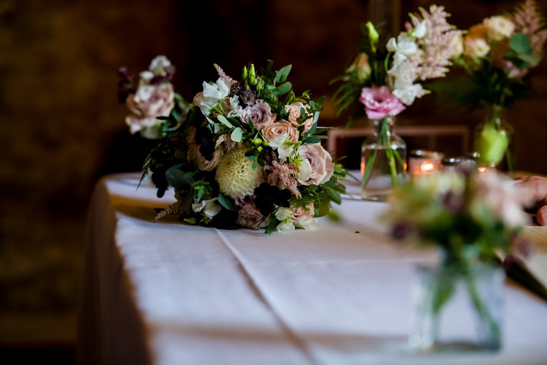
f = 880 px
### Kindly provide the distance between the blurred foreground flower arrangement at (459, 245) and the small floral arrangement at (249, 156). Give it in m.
~0.481 m.

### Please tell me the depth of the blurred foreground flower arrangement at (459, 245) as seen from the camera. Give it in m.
~0.852 m.

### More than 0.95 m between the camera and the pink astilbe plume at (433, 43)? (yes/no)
Yes.

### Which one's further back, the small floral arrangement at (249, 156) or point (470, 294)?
The small floral arrangement at (249, 156).

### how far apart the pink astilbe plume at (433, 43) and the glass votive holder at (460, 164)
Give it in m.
~0.279 m.

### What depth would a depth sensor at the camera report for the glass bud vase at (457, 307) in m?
~0.946 m.

